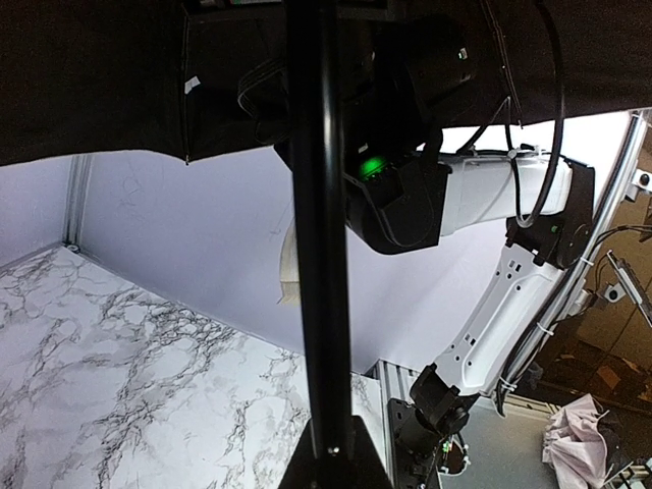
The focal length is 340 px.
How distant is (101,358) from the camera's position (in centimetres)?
38.7

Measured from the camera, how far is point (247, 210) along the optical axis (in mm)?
597

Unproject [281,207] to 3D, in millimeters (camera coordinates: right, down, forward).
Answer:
(-88, -76, 592)

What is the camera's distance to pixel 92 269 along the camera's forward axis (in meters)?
0.55

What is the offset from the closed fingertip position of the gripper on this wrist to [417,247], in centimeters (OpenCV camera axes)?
(5.6, -5.6, 13.3)

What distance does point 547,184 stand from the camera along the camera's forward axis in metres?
0.25

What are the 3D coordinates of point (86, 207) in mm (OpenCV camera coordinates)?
(-537, -96, 615)

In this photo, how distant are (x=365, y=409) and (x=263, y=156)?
0.46 meters

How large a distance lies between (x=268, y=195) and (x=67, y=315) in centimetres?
39.7

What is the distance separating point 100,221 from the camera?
62.1 cm

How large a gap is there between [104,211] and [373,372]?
65.5 centimetres

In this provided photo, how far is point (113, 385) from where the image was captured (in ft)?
1.18

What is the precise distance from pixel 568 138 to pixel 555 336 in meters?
2.65

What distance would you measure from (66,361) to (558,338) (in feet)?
10.55

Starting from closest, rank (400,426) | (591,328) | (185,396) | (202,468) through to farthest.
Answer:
(202,468) → (185,396) → (400,426) → (591,328)

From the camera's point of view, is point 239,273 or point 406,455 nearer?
point 406,455

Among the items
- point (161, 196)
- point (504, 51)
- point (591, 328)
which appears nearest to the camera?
point (504, 51)

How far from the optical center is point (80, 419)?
0.29m

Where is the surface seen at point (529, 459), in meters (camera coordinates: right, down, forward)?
(0.372, 0.394, 0.494)

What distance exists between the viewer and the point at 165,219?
0.61 metres

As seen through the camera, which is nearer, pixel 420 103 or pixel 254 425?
pixel 420 103

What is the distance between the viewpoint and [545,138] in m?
0.50

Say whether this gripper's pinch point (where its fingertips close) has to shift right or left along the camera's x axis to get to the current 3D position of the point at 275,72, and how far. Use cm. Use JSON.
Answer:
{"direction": "left", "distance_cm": 2.8}

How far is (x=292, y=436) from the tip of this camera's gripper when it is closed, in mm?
377

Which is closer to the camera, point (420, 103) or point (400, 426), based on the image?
point (420, 103)

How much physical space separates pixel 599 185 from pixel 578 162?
0.37m

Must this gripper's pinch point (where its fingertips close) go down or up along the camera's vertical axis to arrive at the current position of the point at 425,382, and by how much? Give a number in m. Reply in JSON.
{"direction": "down", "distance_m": 0.118}
